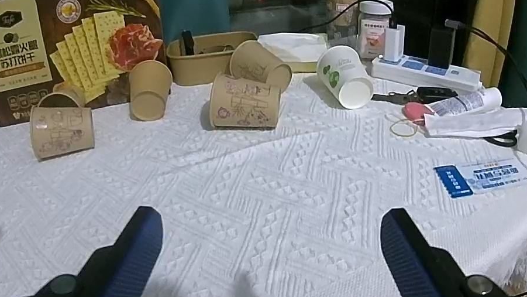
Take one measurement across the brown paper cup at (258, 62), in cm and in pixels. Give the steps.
True size: about 10.1 cm
Edges: (232, 55), (291, 73)
Apparent size = sqrt((291 - 232)^2 + (73 - 55)^2) = 62 px
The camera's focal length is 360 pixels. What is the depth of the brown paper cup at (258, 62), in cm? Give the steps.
Distance from the camera = focal length * true size / apparent size = 360 * 10.1 / 62 = 58.6 cm
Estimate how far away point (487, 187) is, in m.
0.337
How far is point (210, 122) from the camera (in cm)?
46.1
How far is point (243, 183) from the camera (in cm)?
37.9
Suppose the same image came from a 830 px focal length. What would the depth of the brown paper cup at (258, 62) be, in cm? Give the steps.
Distance from the camera = focal length * true size / apparent size = 830 * 10.1 / 62 = 135.2 cm
